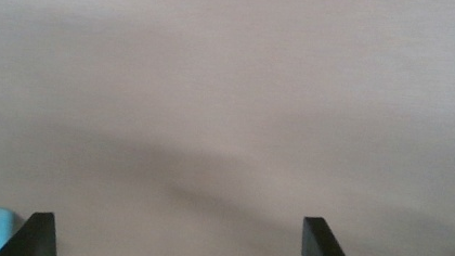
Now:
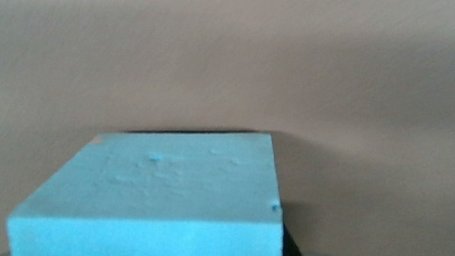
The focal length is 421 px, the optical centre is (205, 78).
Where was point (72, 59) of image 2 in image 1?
out of view
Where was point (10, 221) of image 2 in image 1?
out of view
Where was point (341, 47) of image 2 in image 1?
[87, 151]
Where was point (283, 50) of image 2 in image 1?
[53, 146]
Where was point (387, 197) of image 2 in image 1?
[104, 249]
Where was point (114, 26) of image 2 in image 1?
out of view
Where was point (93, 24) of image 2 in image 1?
out of view
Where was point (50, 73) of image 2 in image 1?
out of view
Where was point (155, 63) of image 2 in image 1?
out of view
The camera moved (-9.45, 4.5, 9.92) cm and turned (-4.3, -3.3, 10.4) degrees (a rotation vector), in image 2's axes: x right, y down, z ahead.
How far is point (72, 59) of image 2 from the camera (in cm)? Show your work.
Same point in image 1: out of view, so can't triangulate
Depth ~ 16.0 cm
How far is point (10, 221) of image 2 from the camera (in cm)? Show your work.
Same point in image 1: out of view, so can't triangulate
Depth ~ 9.4 cm
